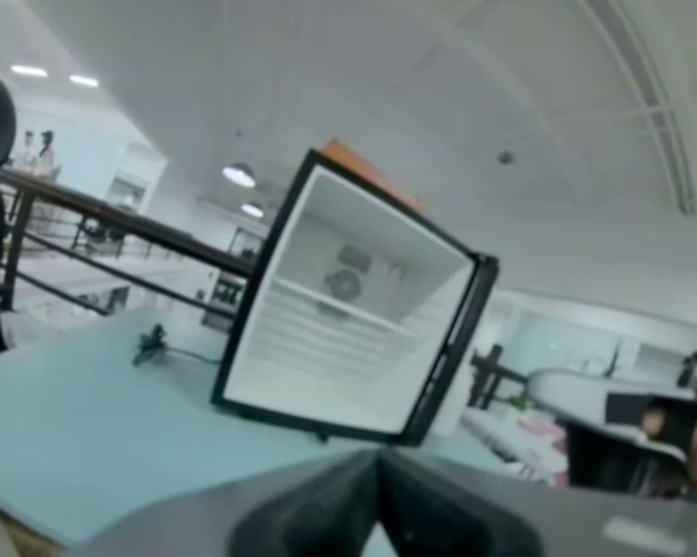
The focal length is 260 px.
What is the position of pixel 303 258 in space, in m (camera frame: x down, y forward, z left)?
(-0.047, 0.609, 0.104)

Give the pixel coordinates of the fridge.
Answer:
[348,312]

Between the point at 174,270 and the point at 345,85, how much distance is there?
3.936 metres

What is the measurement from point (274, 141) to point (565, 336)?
5.578 m

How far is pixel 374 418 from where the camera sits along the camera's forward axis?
0.495 meters

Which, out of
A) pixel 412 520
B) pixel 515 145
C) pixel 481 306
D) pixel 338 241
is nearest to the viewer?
pixel 412 520

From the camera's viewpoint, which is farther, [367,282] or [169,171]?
[169,171]

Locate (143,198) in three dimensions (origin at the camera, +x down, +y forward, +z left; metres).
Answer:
(-1.515, 4.008, 3.603)

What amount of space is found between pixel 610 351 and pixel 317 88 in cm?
536.0

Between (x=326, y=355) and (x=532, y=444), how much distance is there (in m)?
1.095

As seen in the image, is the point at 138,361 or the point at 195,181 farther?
the point at 195,181

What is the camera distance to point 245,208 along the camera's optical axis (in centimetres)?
476.3

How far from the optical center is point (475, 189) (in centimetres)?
346.0

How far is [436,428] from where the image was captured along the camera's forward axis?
0.475 m

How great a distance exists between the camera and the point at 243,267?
96.0cm

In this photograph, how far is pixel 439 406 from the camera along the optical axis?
0.468 meters

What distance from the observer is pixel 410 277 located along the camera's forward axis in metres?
0.685

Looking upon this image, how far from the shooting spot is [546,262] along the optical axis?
281.5 cm
